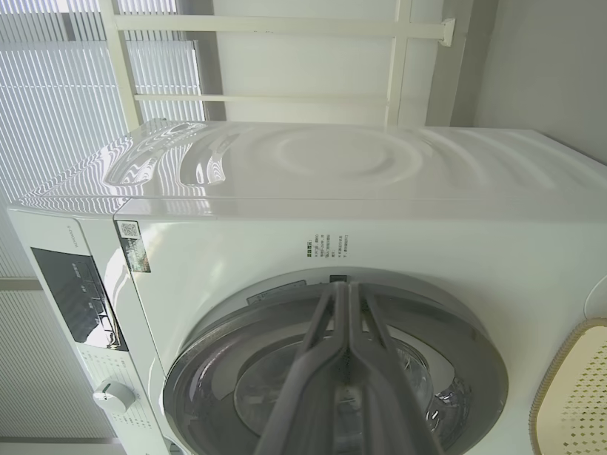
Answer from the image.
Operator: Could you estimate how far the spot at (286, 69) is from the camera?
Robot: Approx. 1369 mm.
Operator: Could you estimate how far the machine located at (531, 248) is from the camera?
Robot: Approx. 413 mm.
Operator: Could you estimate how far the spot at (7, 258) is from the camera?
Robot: Approx. 1740 mm.
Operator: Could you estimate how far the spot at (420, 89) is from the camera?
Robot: Approx. 1336 mm.
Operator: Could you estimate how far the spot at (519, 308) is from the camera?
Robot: Approx. 454 mm.
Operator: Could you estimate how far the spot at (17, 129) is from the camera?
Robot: Approx. 1528 mm.
